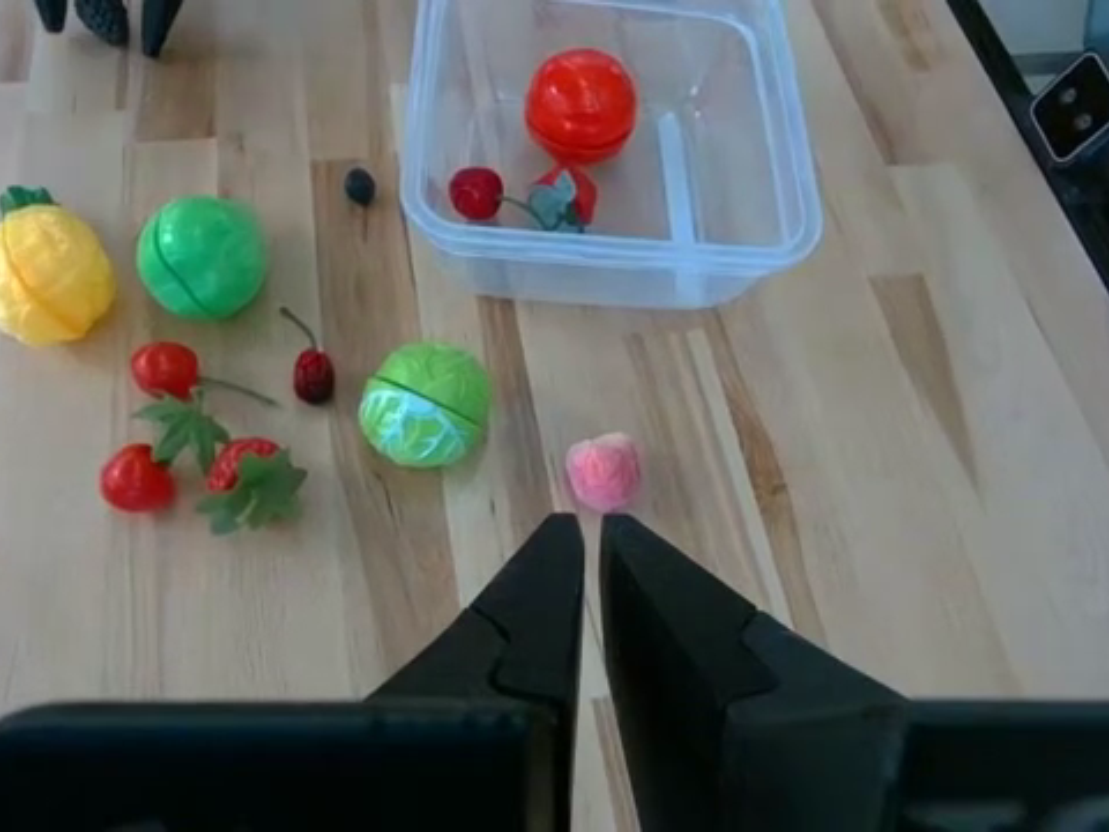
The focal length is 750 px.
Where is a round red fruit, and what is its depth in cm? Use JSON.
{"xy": [137, 484], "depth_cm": 28.4}
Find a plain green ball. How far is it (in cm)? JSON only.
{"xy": [202, 241], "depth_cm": 30.0}
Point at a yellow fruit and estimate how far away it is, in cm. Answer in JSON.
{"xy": [45, 269], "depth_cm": 28.9}
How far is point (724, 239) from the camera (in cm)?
37.1
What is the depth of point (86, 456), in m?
0.298
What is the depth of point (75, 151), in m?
0.355
